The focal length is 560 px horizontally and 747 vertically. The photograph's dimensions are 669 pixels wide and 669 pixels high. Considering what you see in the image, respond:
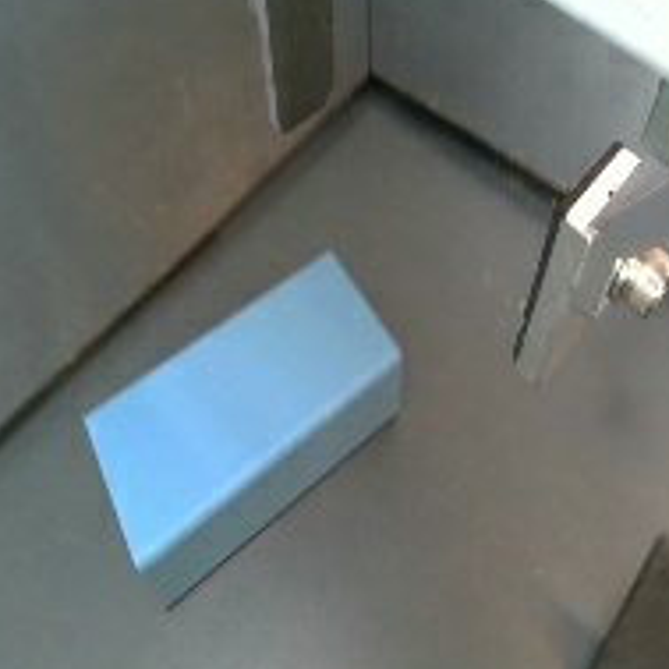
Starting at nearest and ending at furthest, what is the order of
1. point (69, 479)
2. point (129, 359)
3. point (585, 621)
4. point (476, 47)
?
point (585, 621) → point (69, 479) → point (129, 359) → point (476, 47)

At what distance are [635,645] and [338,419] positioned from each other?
0.350 ft

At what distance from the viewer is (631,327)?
0.782 ft

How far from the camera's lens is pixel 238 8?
271 mm

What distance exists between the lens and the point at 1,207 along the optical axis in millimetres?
218

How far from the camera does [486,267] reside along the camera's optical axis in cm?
25.7

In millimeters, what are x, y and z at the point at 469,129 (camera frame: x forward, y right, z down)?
(291, 72, -83)

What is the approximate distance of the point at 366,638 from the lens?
0.605ft

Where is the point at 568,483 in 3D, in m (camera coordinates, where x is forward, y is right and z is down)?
(0.206, 0.089, 0.043)

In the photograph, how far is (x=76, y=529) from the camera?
20.7cm

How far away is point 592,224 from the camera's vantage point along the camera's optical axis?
0.105 m

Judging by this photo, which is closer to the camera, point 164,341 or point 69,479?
point 69,479

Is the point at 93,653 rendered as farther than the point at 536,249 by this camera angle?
No

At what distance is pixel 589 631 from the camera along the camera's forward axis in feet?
0.594

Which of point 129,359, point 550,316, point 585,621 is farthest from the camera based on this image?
point 129,359

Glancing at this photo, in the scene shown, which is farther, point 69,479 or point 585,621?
point 69,479

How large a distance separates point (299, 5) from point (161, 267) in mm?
129

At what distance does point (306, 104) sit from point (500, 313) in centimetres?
12.2

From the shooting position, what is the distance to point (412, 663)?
0.590 ft

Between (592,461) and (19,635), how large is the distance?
0.209 meters

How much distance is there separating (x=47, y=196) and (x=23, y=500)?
8.9cm

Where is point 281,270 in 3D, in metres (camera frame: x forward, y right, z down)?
(0.260, -0.024, -0.022)

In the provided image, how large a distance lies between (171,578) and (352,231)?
14.5 centimetres
